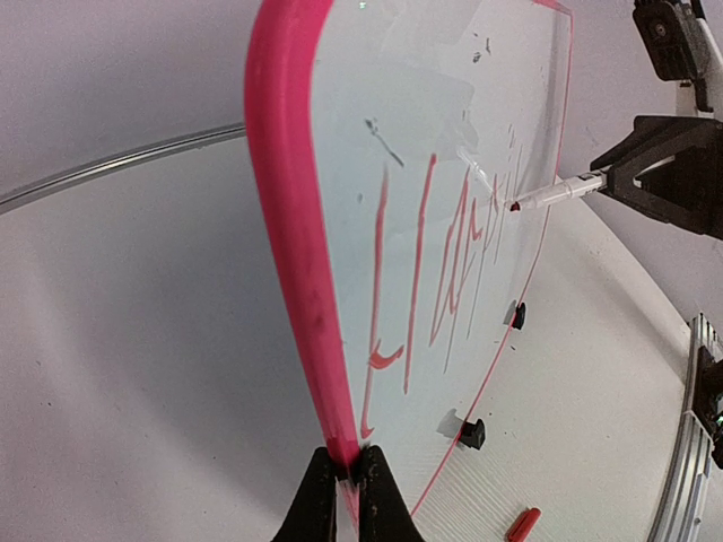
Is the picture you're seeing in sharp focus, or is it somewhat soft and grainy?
Somewhat soft and grainy
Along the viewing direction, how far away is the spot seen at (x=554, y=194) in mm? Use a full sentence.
The distance from the camera to the spot seen at (x=554, y=194) comes out to 165 mm.
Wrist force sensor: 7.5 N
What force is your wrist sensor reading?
7.5 N
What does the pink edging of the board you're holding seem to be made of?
It seems to be made of plastic.
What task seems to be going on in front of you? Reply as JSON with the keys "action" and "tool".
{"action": "drawing or writing on a whiteboard", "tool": "marker"}
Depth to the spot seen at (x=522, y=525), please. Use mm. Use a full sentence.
The distance between the lens and the spot seen at (x=522, y=525) is 258 mm.
